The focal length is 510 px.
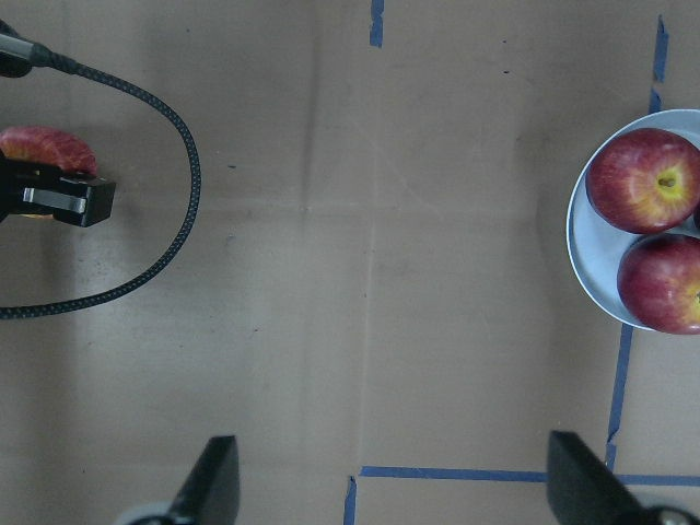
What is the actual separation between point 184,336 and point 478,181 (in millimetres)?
286

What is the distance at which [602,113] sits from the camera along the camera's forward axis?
421 mm

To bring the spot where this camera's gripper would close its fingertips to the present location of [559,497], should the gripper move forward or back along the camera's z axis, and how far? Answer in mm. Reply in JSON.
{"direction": "back", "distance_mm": 23}

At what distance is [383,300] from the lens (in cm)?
44.1

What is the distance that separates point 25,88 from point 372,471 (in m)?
0.442

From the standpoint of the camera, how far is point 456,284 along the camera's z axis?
1.445ft

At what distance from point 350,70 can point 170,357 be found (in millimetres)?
289

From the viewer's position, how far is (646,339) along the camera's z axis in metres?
0.450

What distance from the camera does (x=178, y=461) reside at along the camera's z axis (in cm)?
46.0

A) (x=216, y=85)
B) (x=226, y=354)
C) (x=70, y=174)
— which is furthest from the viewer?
(x=226, y=354)

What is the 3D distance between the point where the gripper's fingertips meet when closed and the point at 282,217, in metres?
0.295

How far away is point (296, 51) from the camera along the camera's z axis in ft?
1.346

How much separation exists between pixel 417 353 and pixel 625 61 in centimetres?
29.9

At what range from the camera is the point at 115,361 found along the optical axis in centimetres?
44.5

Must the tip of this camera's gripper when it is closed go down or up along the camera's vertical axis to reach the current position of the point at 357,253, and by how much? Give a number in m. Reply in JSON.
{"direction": "up", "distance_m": 0.067}

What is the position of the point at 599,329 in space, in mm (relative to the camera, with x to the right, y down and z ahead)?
(220, 58, 448)

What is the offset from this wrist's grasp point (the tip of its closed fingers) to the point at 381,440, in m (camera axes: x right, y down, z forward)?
(0.015, 0.102, 0.300)

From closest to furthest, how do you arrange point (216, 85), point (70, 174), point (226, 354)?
point (70, 174), point (216, 85), point (226, 354)

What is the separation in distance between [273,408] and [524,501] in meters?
0.249

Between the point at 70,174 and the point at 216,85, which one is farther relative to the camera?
the point at 216,85

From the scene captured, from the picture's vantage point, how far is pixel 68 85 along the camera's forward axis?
41.0 cm

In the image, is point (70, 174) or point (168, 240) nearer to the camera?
point (70, 174)

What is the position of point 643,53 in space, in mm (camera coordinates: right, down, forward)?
(240, -174, 415)

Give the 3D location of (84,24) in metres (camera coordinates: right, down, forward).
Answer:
(-0.213, -0.192, 0.404)

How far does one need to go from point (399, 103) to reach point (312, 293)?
0.176 metres

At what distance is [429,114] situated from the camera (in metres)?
0.419

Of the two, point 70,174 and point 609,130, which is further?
point 609,130
